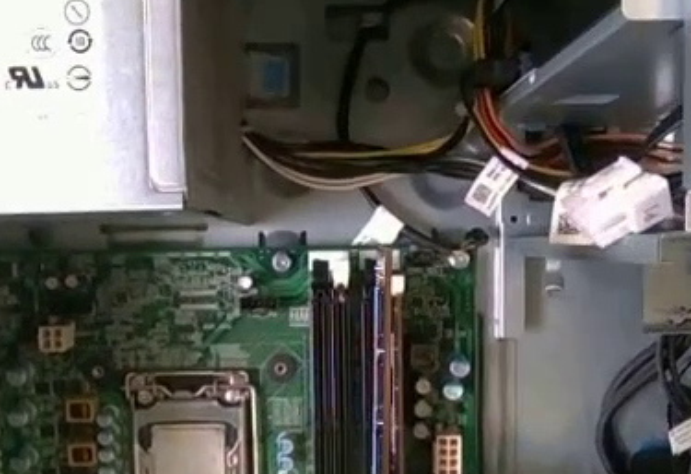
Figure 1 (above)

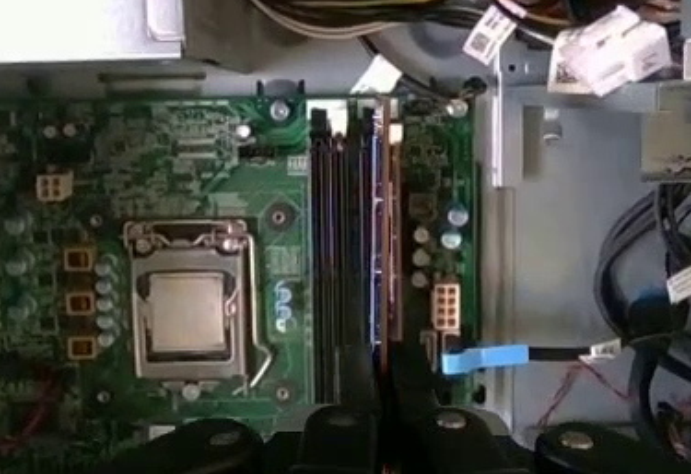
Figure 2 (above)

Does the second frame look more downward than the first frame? Yes.
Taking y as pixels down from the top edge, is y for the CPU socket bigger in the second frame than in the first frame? No.
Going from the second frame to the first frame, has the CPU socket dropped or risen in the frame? Dropped.
